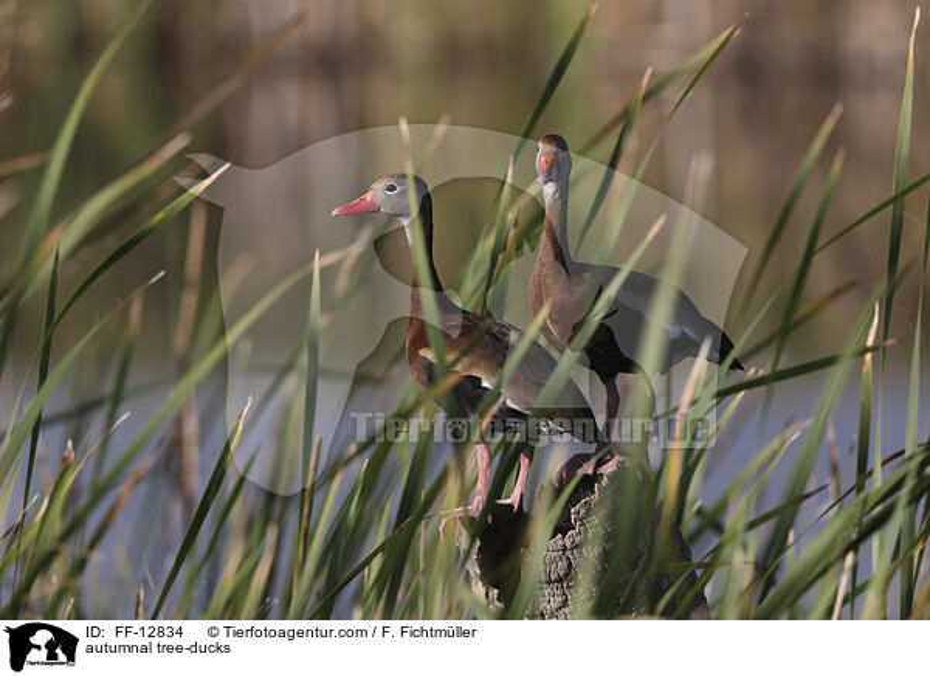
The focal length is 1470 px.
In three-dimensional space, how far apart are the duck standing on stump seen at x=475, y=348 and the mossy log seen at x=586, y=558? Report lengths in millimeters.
~297mm
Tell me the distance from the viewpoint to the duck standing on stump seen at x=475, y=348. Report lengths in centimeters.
About 154.5cm from the camera.
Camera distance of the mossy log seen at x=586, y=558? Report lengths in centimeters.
166.6cm from the camera.
